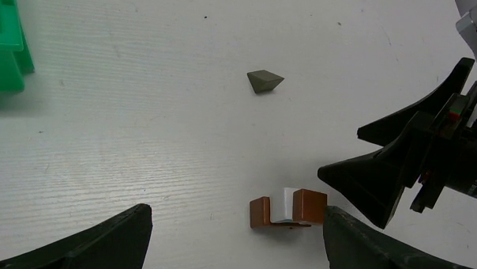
State the lateral offset of the tower at column 289, row 208 with respect to the gripper tips. [cm] -> 4.5 centimetres right
Would a 18 centimetres advance of the TCP along its approach vector fall short of the tower at column 289, row 208? -> No
